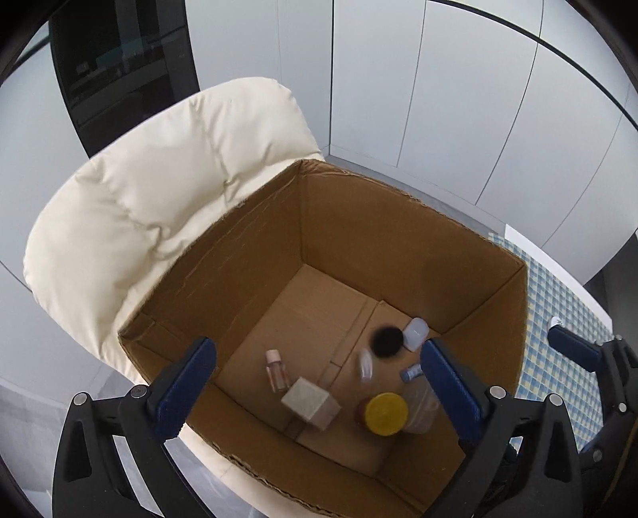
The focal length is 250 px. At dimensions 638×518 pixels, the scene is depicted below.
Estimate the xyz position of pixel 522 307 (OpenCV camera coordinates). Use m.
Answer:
(0.199, 0.036, 0.174)

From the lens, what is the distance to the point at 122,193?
0.230 meters

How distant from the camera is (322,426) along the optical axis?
26.4 centimetres

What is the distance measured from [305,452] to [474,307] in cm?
29.5

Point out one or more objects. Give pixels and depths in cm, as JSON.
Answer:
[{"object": "yellow lid", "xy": [385, 413], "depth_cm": 25.3}, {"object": "cardboard box", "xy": [398, 247], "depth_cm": 29.5}, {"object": "cream padded chair", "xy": [160, 191], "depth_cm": 27.0}, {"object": "pink vial", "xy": [276, 369], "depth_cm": 32.9}, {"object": "small white case", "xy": [416, 333], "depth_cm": 36.2}, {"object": "beige cube box", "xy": [311, 403], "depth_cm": 26.0}]

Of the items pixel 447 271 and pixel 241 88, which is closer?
pixel 447 271

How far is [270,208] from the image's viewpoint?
0.279 meters

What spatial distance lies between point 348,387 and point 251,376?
145mm

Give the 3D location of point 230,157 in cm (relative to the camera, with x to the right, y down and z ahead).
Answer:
(-13.6, -17.7, 33.9)

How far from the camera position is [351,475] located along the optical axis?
0.722 feet

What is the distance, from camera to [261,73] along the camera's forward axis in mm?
657

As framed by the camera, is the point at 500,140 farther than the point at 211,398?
Yes

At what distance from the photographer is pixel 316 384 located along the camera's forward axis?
330mm

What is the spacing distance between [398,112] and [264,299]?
1.088 m

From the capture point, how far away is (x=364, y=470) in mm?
257

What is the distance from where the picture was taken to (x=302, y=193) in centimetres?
31.1

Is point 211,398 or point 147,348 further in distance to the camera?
point 211,398

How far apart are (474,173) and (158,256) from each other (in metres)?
1.256
